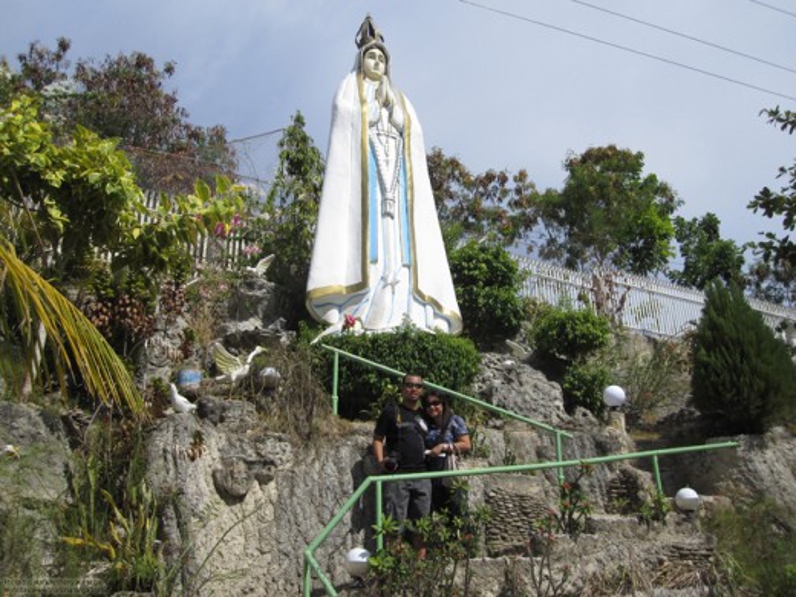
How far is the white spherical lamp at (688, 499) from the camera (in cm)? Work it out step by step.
Endpoints: (674, 499), (700, 500)
True size ≈ 22.5 cm
Apparent size = sqrt((700 - 674)^2 + (500 - 499)^2) = 26 px
Focal length ≈ 1030 px
Distance from the camera = focal length * true size / apparent size = 1030 * 22.5 / 26 = 891.3 cm
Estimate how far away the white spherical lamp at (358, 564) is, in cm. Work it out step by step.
Endpoints: (359, 546), (359, 577)
True size ≈ 21.1 cm
Apparent size = 577 - 546 = 31 px
Distance from the camera = focal length * true size / apparent size = 1030 * 21.1 / 31 = 701.1 cm
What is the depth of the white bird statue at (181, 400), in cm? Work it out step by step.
Endpoints: (169, 384), (195, 409)
True size ≈ 33.9 cm
Apparent size = sqrt((195 - 169)^2 + (409 - 384)^2) = 36 px
Distance from the camera = focal length * true size / apparent size = 1030 * 33.9 / 36 = 969.9 cm
